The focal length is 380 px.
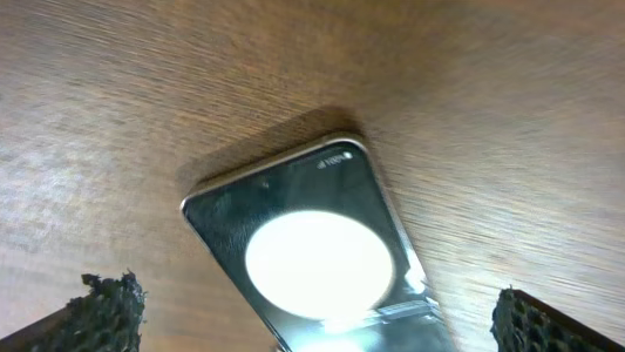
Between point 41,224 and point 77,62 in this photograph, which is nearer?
point 77,62

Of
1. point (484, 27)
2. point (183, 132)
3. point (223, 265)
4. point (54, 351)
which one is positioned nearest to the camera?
point (54, 351)

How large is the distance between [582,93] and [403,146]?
5.2 cm

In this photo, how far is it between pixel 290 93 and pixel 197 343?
13.5cm

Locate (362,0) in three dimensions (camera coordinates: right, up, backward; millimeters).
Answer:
(13, 46, -99)

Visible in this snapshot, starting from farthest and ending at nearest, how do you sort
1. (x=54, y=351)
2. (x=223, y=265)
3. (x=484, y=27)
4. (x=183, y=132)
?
(x=223, y=265) → (x=183, y=132) → (x=484, y=27) → (x=54, y=351)

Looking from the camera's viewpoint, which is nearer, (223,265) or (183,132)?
(183,132)

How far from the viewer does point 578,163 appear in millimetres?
116

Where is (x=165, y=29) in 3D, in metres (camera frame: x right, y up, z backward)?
(-0.042, 0.042, -0.110)

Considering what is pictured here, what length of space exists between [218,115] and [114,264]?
0.088m

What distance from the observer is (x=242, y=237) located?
5.39 inches

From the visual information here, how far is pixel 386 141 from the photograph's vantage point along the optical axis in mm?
120

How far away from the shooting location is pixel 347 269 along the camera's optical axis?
0.139 meters

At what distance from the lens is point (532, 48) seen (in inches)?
3.95

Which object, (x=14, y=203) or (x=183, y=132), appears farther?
(x=14, y=203)

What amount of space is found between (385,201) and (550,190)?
0.178ft

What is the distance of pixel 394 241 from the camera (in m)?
0.132

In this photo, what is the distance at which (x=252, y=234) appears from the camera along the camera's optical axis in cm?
13.5

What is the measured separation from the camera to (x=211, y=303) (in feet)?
0.551

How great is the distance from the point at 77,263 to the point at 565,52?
19.4 cm

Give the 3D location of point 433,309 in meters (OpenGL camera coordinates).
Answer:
(0.048, -0.052, -0.148)

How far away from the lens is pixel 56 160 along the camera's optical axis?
0.453ft

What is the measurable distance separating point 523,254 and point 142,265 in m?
0.150
